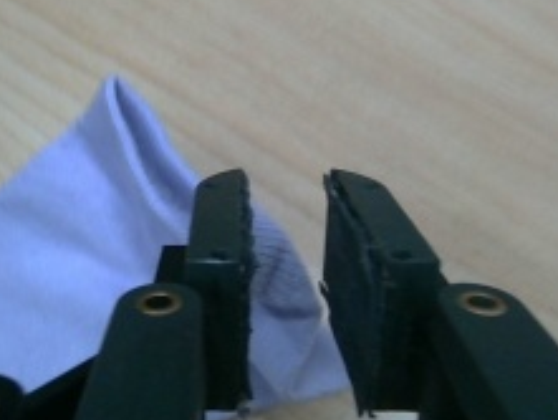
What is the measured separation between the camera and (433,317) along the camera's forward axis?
0.074 metres

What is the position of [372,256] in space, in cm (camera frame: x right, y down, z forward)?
(1.3, 0.7, 8.0)

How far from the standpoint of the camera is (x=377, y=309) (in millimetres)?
77

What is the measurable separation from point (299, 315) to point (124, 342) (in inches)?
2.41

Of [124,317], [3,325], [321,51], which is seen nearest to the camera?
[124,317]

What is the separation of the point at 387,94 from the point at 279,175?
0.046 m

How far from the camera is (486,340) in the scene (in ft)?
0.213

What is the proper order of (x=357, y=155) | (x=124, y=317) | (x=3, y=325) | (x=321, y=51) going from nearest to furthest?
1. (x=124, y=317)
2. (x=3, y=325)
3. (x=357, y=155)
4. (x=321, y=51)

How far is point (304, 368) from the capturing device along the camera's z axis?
115 millimetres

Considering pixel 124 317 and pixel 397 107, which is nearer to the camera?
pixel 124 317

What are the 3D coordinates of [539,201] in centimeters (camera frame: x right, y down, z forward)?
(7.0, -0.3, 15.4)

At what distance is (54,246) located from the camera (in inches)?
5.43

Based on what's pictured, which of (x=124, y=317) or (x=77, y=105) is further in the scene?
(x=77, y=105)

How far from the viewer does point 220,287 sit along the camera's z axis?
0.241ft

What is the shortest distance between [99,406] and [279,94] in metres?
0.137

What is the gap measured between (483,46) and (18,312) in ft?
0.531

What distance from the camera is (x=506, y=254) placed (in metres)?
0.147

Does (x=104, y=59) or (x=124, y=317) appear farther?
(x=104, y=59)

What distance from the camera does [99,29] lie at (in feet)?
0.645

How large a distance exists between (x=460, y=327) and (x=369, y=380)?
0.019 meters

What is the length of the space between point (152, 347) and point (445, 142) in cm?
12.7

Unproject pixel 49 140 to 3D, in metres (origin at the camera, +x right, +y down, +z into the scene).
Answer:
(-0.074, -0.022, 0.170)

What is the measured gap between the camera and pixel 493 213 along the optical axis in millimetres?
153
